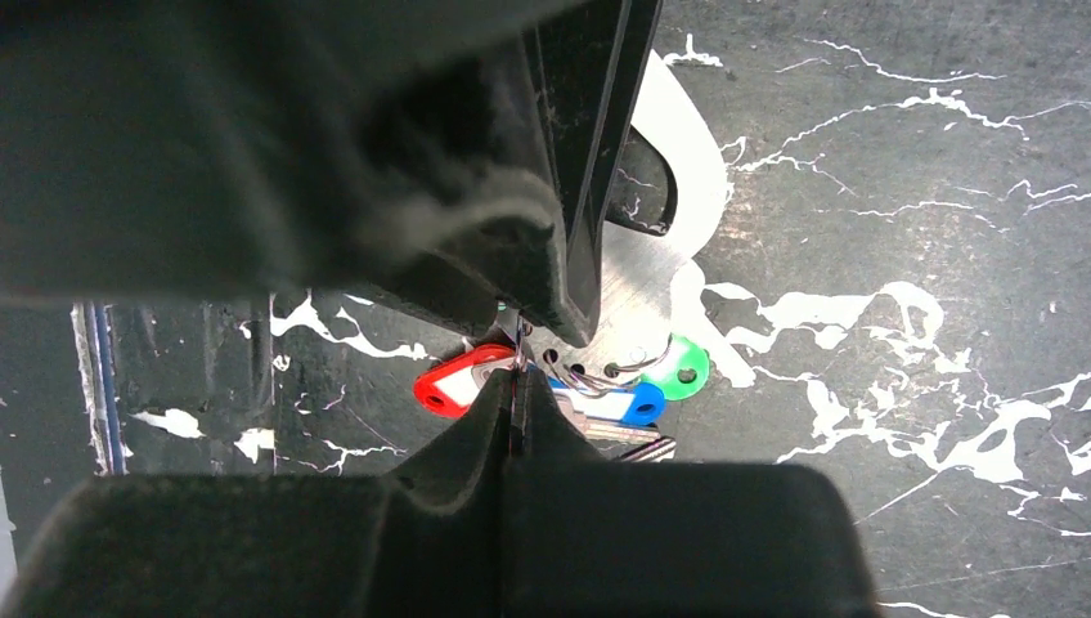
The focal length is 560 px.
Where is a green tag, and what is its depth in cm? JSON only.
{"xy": [676, 374], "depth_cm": 17.5}
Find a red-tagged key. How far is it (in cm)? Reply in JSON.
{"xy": [444, 386], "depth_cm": 18.6}
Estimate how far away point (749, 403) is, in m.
0.18
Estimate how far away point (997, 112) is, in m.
0.15
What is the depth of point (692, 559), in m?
0.03
